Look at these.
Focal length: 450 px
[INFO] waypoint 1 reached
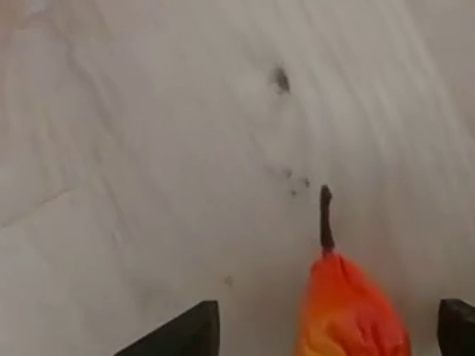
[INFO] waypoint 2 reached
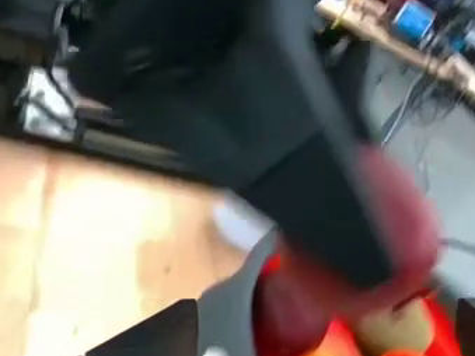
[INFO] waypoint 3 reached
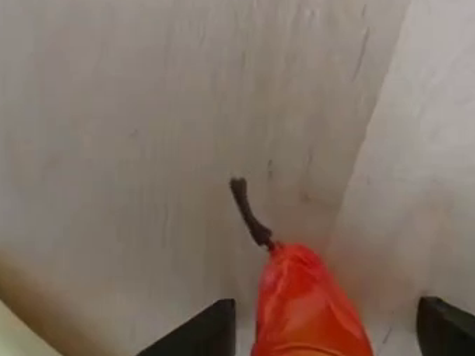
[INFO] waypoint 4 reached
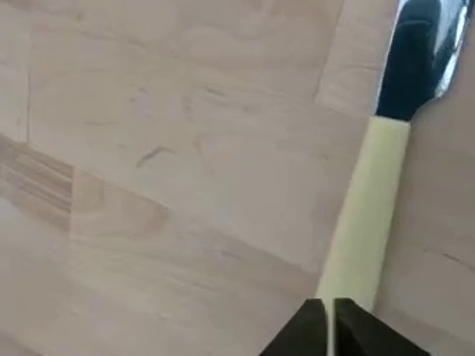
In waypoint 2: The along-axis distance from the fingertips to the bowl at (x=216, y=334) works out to three inches.
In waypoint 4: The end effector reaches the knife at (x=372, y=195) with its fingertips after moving one inch right, one inch up and one inch forward.
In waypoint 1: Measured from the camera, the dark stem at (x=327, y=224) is four inches away.
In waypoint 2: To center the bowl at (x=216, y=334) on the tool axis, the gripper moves one inch left and two inches down.
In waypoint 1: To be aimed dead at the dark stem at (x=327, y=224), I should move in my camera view up.
